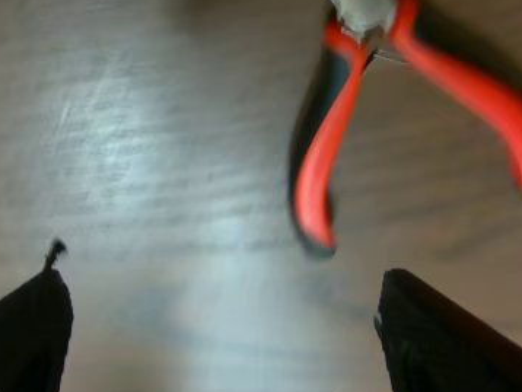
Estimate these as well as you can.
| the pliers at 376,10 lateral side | right |
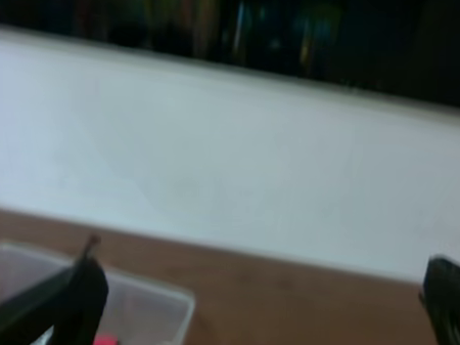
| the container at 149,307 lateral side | left |
